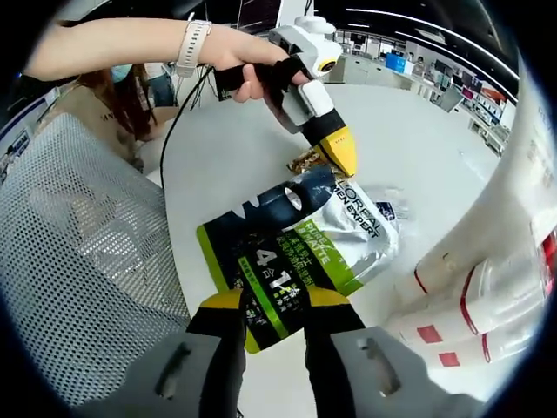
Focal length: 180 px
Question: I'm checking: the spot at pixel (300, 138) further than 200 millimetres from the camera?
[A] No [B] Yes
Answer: B

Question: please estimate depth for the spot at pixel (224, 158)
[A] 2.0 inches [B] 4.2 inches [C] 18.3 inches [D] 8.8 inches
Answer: D

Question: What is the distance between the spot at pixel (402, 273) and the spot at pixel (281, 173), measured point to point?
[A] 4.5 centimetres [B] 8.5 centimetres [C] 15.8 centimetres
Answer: C

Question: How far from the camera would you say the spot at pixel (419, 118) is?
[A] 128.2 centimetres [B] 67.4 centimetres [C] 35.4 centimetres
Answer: C

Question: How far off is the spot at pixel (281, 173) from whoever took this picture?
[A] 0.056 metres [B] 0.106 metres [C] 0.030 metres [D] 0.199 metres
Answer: D

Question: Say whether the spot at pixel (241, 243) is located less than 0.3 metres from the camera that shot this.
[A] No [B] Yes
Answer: B

